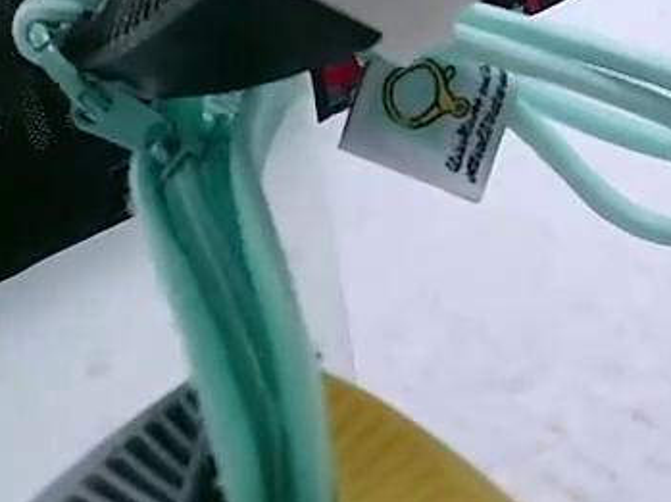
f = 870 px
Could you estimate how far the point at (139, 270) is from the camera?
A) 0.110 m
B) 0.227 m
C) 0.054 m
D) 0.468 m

D

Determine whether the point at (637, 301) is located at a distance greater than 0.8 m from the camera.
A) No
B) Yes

A

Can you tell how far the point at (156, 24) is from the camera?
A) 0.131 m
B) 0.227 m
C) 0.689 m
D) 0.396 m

A

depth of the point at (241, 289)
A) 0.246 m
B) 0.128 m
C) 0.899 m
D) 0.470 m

B

